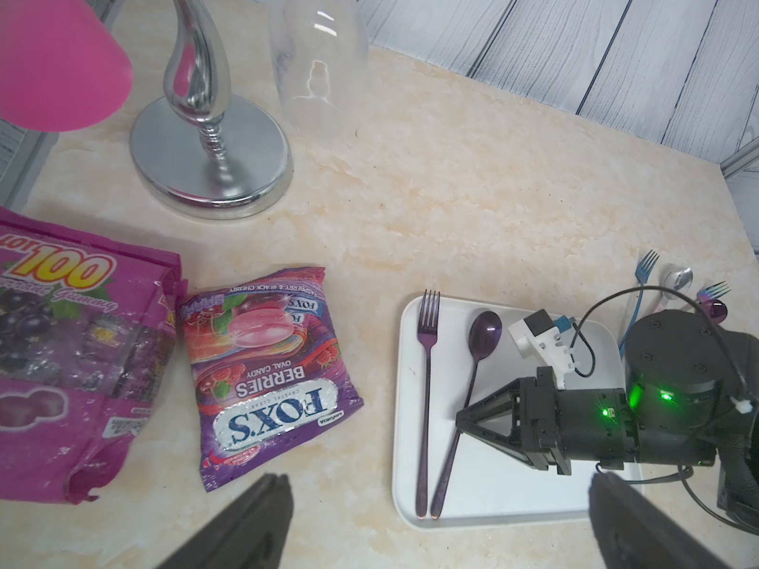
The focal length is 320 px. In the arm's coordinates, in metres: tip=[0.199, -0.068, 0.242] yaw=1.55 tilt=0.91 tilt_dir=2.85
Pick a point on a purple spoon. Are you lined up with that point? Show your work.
Purple spoon: pixel (476, 359)
Going straight down, the gripper lands at: (346, 454)
Error right in the picture: about 0.134 m
Error up in the picture: about 0.090 m
Picture right, in the arm's axes = (cos(yaw), sin(yaw)) = (cos(1.55), sin(1.55)) = (0.021, 1.000)
Picture up, in the arm's axes = (-sin(yaw), cos(yaw)) = (-1.000, 0.021)
Move = error right * picture right + error up * picture up = 0.134 * (0.021, 1.000) + 0.090 * (-1.000, 0.021) = (-0.087, 0.136) m
Target = tip + move = (0.199, -0.068) + (-0.087, 0.136) = (0.112, 0.068) m
Length of the move = sqrt((-0.087)^2 + 0.136^2) = 0.161 m
Lined up (within 0.02 m)? 0.161 >= 0.02, so no
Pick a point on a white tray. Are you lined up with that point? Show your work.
White tray: pixel (495, 498)
Going straight down, the gripper lands at: (346, 454)
Error right in the picture: about 0.151 m
Error up in the picture: about -0.040 m
Picture right, in the arm's axes = (cos(yaw), sin(yaw)) = (cos(1.55), sin(1.55)) = (0.021, 1.000)
Picture up, in the arm's axes = (-sin(yaw), cos(yaw)) = (-1.000, 0.021)
Move = error right * picture right + error up * picture up = 0.151 * (0.021, 1.000) + (-0.040) * (-1.000, 0.021) = (0.043, 0.150) m
Target = tip + move = (0.199, -0.068) + (0.043, 0.150) = (0.242, 0.082) m
Length of the move = sqrt(0.043^2 + 0.150^2) = 0.156 m
Lined up (within 0.02 m)? 0.156 >= 0.02, so no
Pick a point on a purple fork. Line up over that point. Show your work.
Purple fork: pixel (426, 374)
Going straight down, the gripper lands at: (346, 454)
Error right in the picture: about 0.076 m
Error up in the picture: about 0.071 m
Picture right, in the arm's axes = (cos(yaw), sin(yaw)) = (cos(1.55), sin(1.55)) = (0.021, 1.000)
Picture up, in the arm's axes = (-sin(yaw), cos(yaw)) = (-1.000, 0.021)
Move = error right * picture right + error up * picture up = 0.076 * (0.021, 1.000) + 0.071 * (-1.000, 0.021) = (-0.069, 0.077) m
Target = tip + move = (0.199, -0.068) + (-0.069, 0.077) = (0.130, 0.009) m
Length of the move = sqrt((-0.069)^2 + 0.077^2) = 0.103 m
Lined up already (within 0.02 m)? 0.103 >= 0.02, so no
